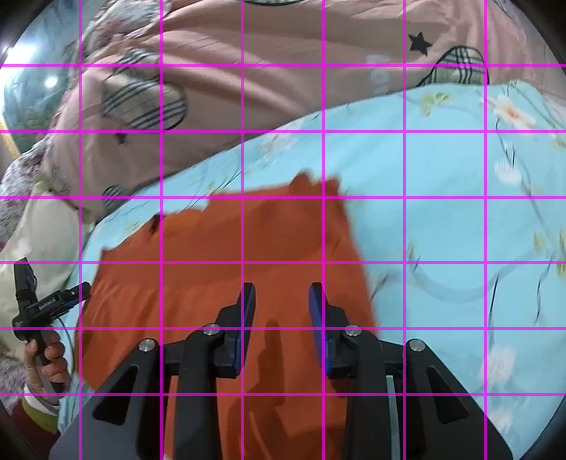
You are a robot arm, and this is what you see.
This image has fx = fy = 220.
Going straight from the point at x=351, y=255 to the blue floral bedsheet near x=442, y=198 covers 9.5 centimetres.
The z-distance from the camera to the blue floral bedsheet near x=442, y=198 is 14.3 centimetres.
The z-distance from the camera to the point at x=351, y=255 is 15.7 centimetres.
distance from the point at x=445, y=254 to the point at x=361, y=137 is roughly 16.8 centimetres
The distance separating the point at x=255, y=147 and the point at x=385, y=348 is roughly 31.1 centimetres.
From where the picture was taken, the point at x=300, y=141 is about 27.6 centimetres away.
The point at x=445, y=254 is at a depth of 12.2 centimetres.
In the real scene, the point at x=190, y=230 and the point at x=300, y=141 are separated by 18.6 centimetres, point to point.
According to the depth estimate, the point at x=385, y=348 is 6.9 centimetres from the camera.
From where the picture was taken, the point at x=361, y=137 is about 22.8 centimetres away.
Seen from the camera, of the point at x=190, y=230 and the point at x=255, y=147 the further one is the point at x=255, y=147.
